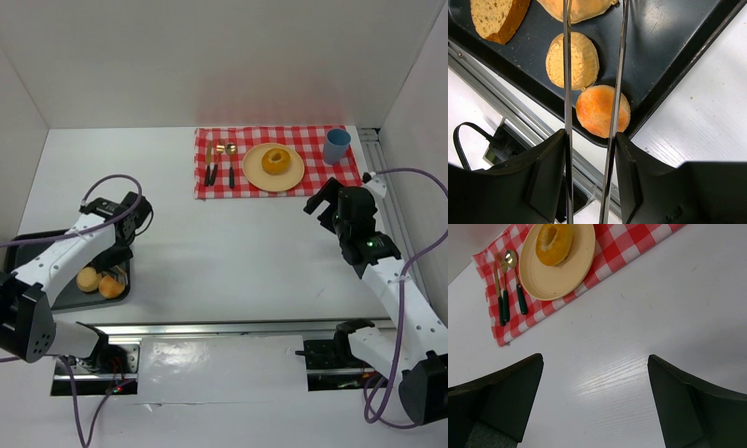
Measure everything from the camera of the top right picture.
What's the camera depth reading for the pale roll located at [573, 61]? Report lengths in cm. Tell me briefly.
The z-distance from the camera to the pale roll located at [573, 61] is 19.6 cm.
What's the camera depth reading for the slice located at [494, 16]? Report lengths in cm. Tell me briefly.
The z-distance from the camera to the slice located at [494, 16] is 22.3 cm.
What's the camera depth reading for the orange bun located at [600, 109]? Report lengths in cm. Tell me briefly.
The z-distance from the camera to the orange bun located at [600, 109] is 20.8 cm.
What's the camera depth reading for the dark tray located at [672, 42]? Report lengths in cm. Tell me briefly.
The z-distance from the camera to the dark tray located at [672, 42] is 19.3 cm.
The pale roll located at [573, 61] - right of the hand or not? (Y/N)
N.
